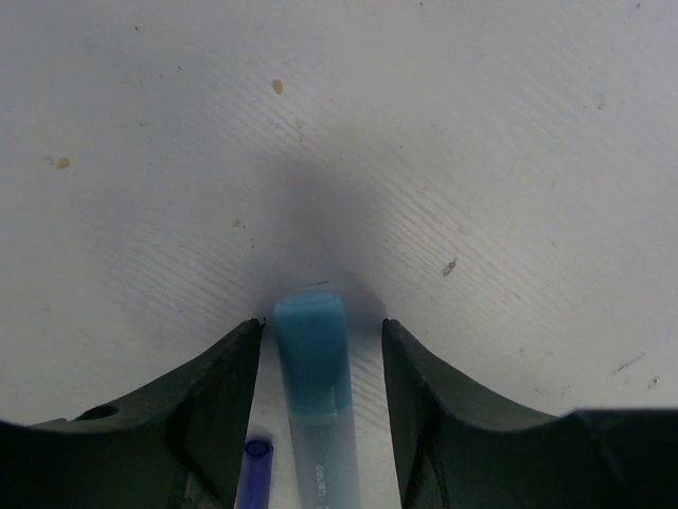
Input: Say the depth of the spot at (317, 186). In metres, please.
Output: ~0.140 metres.
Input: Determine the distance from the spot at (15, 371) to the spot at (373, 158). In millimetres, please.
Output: ~151 millimetres.
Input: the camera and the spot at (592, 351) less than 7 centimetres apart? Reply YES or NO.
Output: NO.
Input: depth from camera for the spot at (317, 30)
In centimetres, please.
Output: ~13.0 centimetres.
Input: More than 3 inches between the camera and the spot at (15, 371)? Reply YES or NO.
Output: YES.
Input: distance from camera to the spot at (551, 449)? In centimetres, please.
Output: ~4.0 centimetres.
